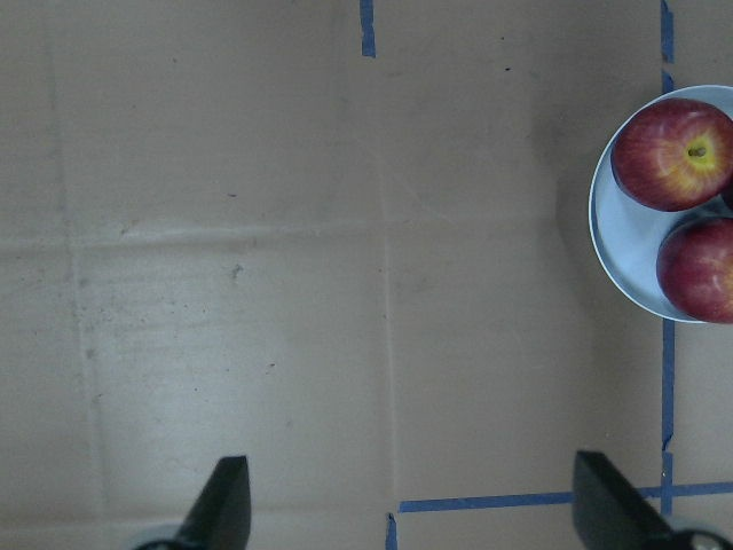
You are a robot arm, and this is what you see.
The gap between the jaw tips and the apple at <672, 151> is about 12 inches.
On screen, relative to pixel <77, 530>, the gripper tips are higher.
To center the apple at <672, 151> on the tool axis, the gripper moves 7 inches right and 5 inches up.
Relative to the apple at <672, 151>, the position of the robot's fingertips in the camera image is lower.
